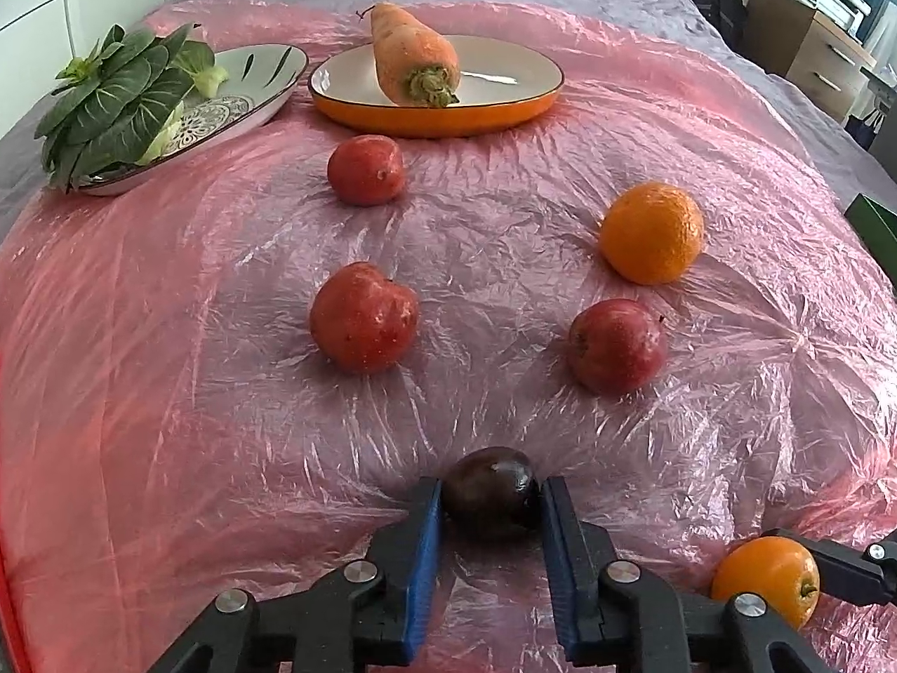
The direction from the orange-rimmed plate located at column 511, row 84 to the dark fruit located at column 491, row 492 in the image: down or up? down
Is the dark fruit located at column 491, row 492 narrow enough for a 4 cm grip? yes
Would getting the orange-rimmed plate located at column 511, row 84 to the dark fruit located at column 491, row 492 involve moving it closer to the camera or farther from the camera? closer
